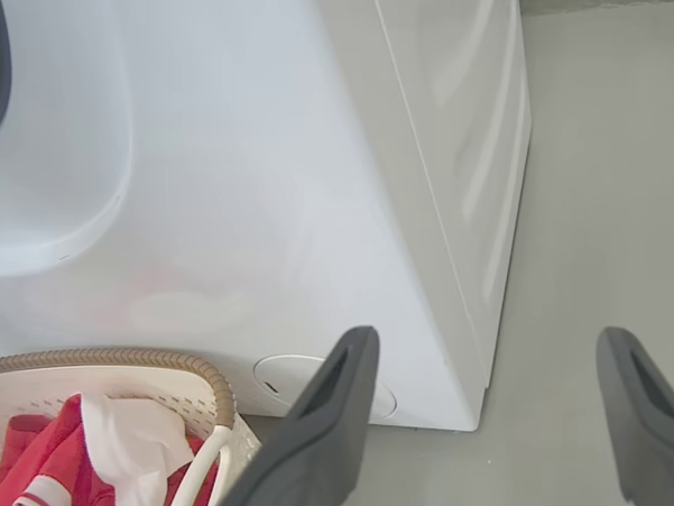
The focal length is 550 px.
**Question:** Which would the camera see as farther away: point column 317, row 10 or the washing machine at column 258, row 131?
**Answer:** washing machine at column 258, row 131

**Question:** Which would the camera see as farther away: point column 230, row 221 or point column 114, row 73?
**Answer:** point column 230, row 221

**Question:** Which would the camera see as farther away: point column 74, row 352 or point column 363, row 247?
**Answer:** point column 74, row 352

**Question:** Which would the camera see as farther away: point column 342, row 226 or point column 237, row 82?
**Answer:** point column 342, row 226

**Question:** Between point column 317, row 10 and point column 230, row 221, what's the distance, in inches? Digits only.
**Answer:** 5.0

